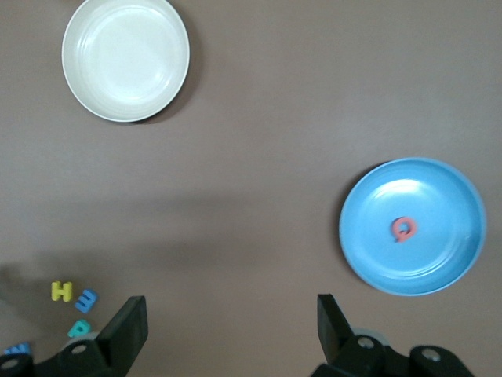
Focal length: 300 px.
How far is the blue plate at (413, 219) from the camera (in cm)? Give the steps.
Real size ~ 19.8 cm
Edge pixels: (340, 226), (485, 226)
Size in pixels = 485 - 340 = 145 px
Depth = focal length * real size / size in pixels = 300 * 19.8 / 145 = 41.0 cm
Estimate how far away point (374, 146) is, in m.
0.45
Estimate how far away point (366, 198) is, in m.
0.44
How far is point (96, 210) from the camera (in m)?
0.49
